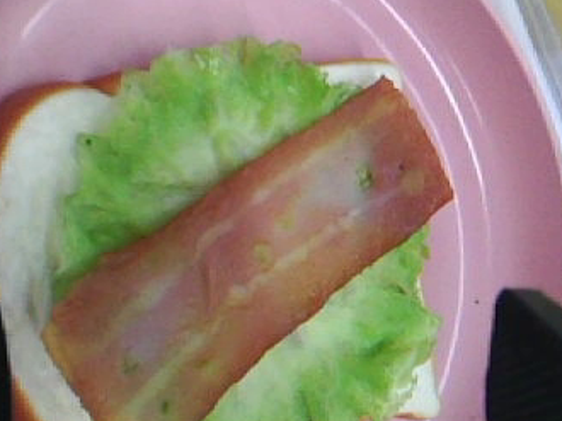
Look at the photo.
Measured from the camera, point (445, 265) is 11.3 in away.
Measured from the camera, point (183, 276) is 8.0 in away.
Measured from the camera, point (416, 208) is 9.6 in away.
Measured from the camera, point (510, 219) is 11.5 in away.
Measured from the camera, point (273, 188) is 8.6 in away.
